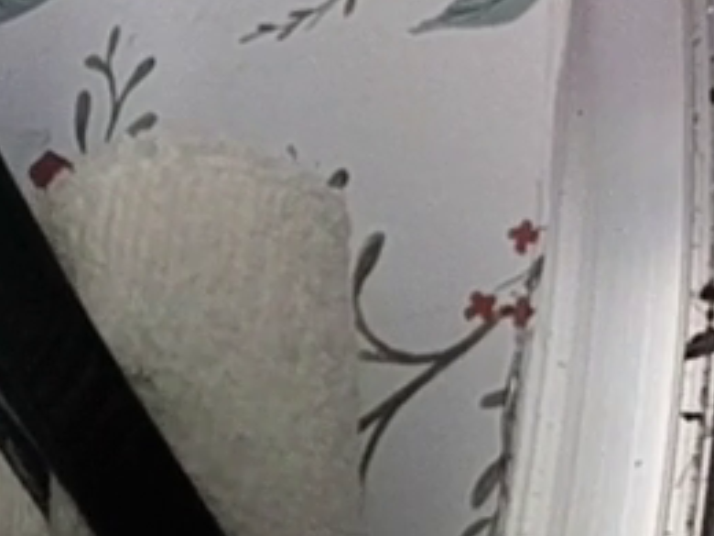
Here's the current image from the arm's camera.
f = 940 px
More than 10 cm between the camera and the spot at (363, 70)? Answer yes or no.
Yes.
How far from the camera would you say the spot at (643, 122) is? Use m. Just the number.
0.133
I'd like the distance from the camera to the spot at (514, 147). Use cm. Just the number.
12.4
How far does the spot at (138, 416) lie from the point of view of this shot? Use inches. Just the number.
3.4
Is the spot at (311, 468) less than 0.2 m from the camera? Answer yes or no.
Yes.
